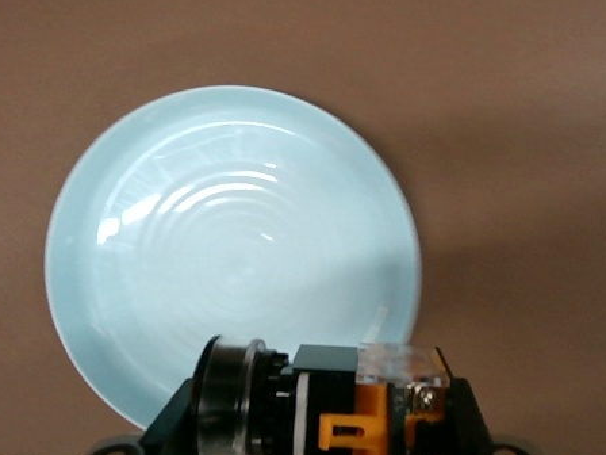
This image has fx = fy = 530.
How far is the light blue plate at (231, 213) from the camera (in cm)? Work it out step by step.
Physical size ≈ 18.2 cm
Edge pixels: (49, 297), (395, 182)
Apparent size = √((395 - 49)² + (297 - 182)²) = 365 px
Depth = focal length × physical size / apparent size = 530 × 18.2 / 365 = 26.4 cm
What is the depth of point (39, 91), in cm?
27.0
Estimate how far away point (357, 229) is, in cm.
27.3
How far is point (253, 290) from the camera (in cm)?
27.7
